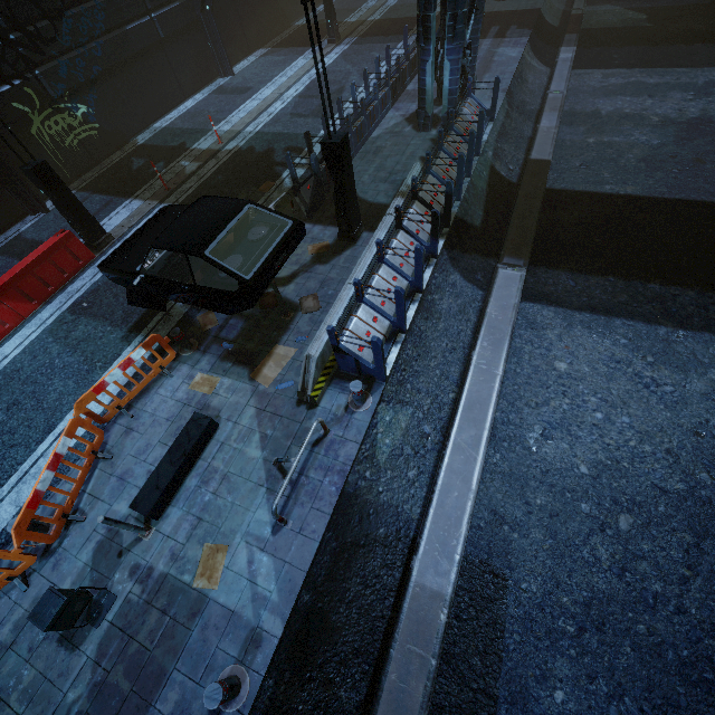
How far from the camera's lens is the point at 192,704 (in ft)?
15.0

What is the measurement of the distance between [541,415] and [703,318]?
4.54 m

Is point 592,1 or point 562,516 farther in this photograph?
point 592,1

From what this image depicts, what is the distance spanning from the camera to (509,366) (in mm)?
7949

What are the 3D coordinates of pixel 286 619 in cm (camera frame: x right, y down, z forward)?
(-98, 363, 495)

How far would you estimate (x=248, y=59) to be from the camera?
19.9 metres

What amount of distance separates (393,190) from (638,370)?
25.4 feet

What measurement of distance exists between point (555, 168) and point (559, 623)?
12.8 m

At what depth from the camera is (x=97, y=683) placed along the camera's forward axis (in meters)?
4.83

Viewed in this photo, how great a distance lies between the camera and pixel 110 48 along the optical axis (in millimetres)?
13906

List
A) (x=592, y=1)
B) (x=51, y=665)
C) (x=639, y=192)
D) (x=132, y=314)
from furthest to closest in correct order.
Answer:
(x=592, y=1)
(x=639, y=192)
(x=132, y=314)
(x=51, y=665)

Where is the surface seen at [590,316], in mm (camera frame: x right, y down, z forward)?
(5482, -960, 8414)

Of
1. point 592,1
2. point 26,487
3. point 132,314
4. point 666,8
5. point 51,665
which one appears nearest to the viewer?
point 51,665

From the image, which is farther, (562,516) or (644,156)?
(644,156)

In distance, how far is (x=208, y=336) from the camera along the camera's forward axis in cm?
823

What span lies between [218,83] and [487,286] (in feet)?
60.6

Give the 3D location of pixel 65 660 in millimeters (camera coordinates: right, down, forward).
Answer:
(-4108, 4265, 5027)

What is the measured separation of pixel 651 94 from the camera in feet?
45.6

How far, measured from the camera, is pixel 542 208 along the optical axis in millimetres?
10898

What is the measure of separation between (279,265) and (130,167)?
11.9m

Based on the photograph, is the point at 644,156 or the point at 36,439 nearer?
the point at 36,439

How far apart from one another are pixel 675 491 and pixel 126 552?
922 centimetres

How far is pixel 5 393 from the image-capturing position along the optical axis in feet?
26.5
